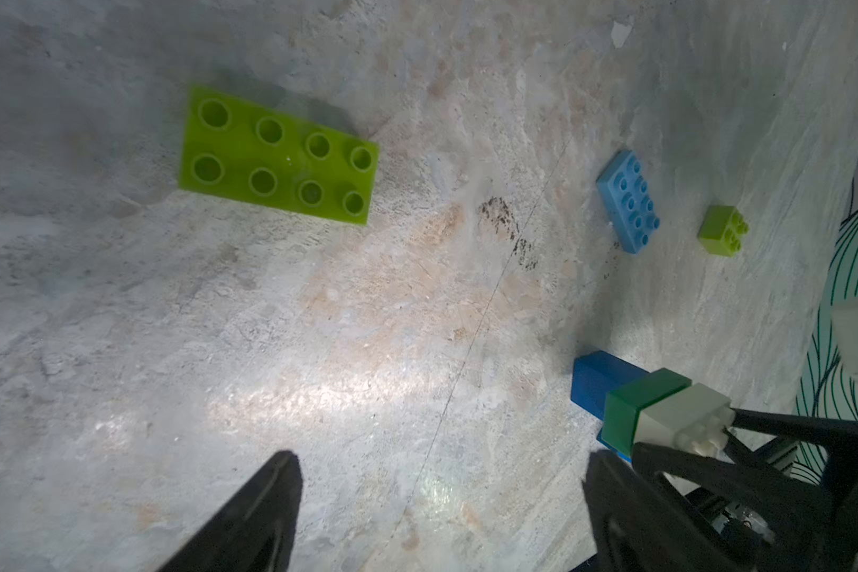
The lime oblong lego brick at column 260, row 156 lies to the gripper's left.
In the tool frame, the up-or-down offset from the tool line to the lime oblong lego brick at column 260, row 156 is 6 cm up.
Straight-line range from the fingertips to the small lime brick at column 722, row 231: 33 cm.
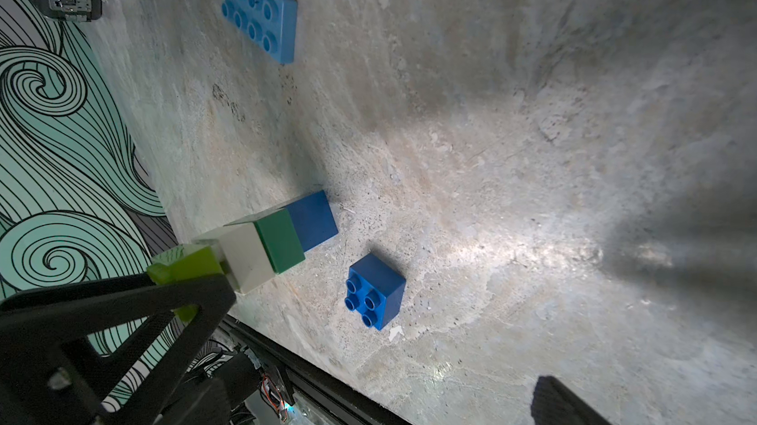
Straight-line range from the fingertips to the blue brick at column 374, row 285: 9 cm.
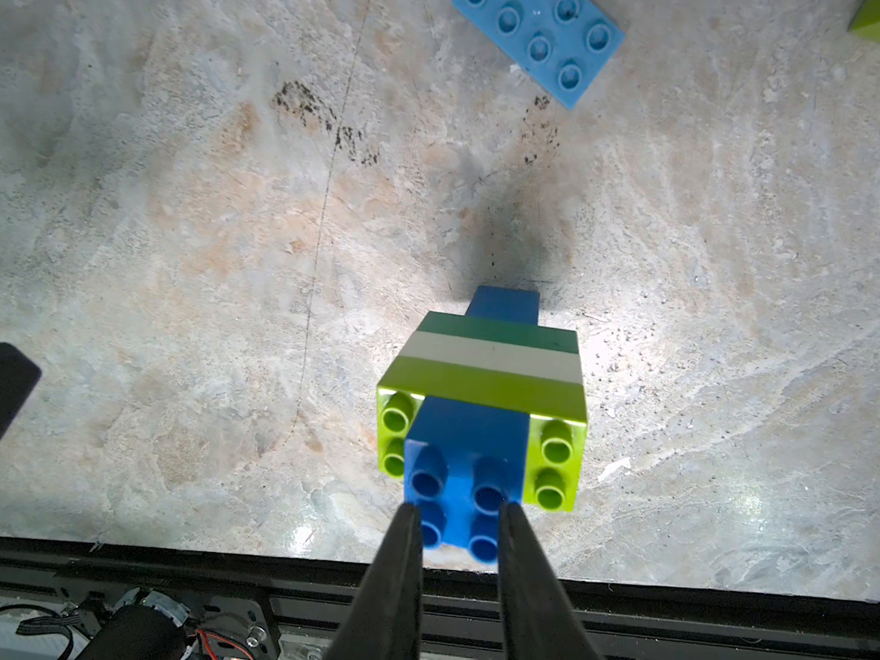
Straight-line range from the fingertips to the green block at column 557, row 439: 4 cm.
